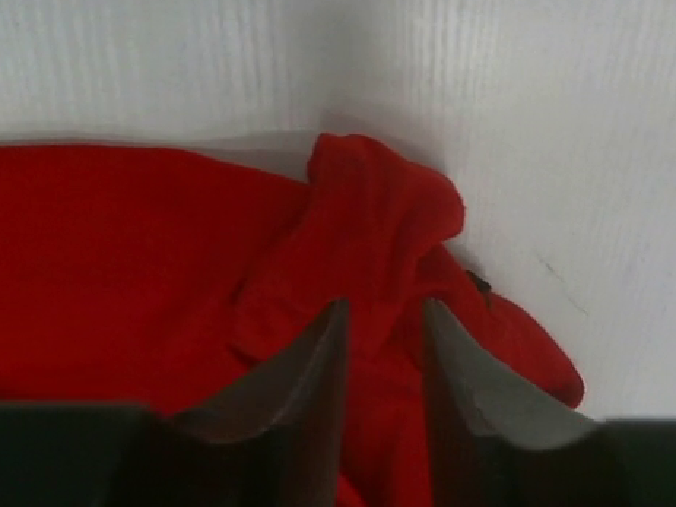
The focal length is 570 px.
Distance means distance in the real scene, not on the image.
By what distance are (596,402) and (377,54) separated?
205 mm

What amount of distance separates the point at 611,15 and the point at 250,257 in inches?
6.45

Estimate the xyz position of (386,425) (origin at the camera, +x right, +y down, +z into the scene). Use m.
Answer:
(0.024, 0.085, 0.283)

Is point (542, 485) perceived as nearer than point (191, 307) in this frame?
Yes

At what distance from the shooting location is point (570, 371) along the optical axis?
26.4 centimetres

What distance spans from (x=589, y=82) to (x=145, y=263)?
190 mm

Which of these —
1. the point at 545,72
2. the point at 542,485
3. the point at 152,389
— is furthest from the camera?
the point at 152,389

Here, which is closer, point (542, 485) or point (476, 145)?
point (542, 485)

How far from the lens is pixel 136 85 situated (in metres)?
0.21

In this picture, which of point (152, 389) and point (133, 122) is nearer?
point (133, 122)

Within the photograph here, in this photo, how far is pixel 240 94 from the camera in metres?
0.21

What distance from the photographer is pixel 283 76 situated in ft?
0.69

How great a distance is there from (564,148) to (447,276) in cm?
7.1

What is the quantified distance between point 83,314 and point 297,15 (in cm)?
15.1

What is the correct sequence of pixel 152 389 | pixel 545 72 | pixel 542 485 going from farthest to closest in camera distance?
1. pixel 152 389
2. pixel 545 72
3. pixel 542 485

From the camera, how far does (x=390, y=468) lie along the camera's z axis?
0.29 m

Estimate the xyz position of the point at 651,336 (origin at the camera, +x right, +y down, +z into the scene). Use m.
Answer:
(0.151, 0.040, 0.264)

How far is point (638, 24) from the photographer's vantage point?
0.655 feet

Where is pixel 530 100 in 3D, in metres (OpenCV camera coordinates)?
(0.074, -0.059, 0.212)

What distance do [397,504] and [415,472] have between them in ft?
0.07

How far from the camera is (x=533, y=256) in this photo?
0.797 feet

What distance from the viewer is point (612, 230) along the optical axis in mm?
238

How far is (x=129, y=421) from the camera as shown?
3.5 cm
